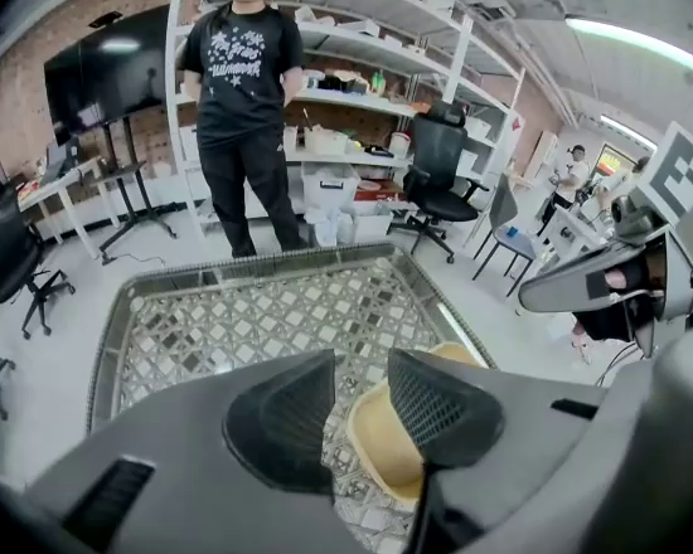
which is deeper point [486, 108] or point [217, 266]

Point [486, 108].

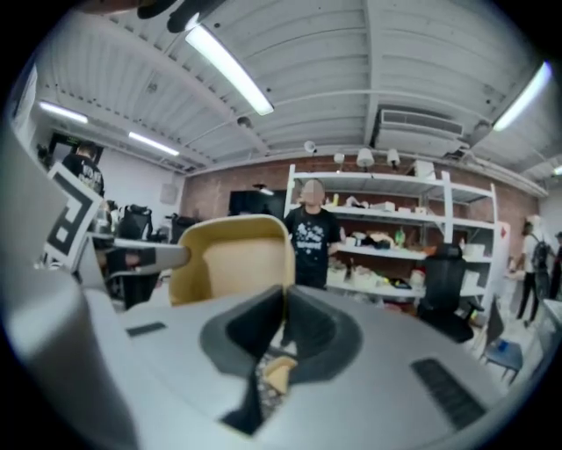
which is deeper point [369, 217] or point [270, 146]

Point [270, 146].

